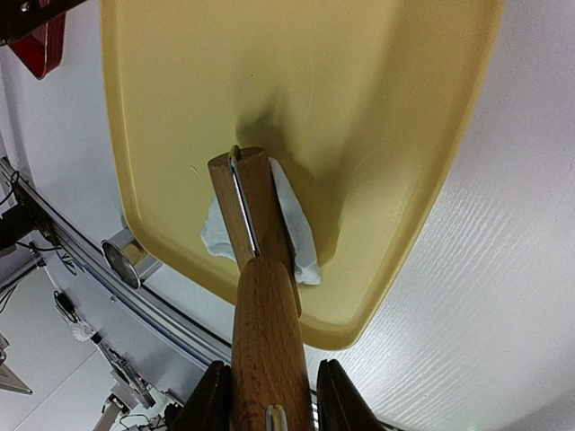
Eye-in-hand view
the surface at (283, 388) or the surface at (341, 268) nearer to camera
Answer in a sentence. The surface at (283, 388) is closer.
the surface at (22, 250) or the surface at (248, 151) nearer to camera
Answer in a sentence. The surface at (248, 151) is closer.
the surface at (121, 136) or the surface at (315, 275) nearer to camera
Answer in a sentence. The surface at (315, 275) is closer.
